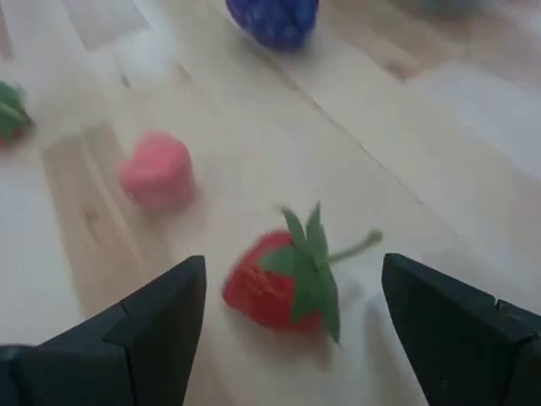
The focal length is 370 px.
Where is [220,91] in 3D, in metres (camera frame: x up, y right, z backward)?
(0.061, -0.027, -0.200)

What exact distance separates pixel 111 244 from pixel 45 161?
69mm

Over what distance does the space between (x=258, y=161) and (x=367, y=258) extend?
0.215 feet

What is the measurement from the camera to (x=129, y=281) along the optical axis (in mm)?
140

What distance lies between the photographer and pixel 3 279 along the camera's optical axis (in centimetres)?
14.5

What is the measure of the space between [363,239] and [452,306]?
0.221ft

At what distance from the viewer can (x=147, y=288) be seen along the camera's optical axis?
0.264ft

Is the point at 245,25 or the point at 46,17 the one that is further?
the point at 46,17

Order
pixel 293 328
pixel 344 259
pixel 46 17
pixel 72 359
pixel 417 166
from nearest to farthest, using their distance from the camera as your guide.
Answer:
pixel 72 359 < pixel 293 328 < pixel 344 259 < pixel 417 166 < pixel 46 17

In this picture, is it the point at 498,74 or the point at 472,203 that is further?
the point at 498,74

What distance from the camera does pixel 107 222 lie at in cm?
15.7

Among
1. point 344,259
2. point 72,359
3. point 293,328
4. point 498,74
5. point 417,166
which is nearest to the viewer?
point 72,359

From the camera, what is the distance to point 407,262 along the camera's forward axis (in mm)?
99

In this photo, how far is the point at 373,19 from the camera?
22.5 cm

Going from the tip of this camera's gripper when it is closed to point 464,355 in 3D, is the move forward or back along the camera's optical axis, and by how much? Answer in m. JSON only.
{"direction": "back", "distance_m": 0.039}

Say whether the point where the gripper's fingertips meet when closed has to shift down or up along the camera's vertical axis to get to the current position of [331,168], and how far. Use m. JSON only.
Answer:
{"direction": "up", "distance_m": 0.034}

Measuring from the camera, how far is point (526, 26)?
20.6cm

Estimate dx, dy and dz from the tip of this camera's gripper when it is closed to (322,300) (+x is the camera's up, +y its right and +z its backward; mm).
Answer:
(-9, 8, 3)

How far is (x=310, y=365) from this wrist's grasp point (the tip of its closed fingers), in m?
0.034

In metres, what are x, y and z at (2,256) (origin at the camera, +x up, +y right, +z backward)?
(-0.023, -0.114, -0.151)

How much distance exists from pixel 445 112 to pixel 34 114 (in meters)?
0.220

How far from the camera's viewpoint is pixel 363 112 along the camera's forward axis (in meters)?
0.180

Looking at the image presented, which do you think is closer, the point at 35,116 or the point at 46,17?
the point at 35,116

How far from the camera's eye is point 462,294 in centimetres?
7.7

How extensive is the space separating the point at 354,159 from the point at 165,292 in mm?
111

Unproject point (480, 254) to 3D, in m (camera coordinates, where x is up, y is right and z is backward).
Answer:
(-0.018, 0.075, -0.133)

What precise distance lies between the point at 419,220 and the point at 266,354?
0.251 ft
